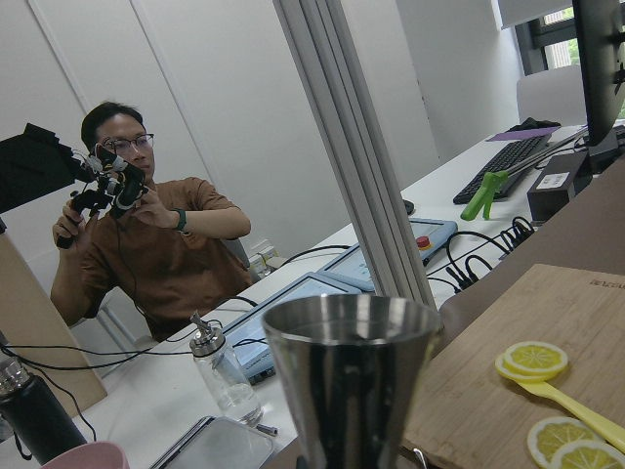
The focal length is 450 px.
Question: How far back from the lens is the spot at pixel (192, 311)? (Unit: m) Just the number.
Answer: 1.43

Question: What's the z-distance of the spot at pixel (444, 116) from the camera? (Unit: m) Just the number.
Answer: 2.48

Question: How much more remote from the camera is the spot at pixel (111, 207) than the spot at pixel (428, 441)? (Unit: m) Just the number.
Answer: 0.61

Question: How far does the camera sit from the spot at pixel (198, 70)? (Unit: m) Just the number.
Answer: 2.36

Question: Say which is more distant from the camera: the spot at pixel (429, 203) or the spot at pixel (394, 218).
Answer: spot at pixel (429, 203)

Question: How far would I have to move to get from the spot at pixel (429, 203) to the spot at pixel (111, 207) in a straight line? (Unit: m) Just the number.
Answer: 0.85

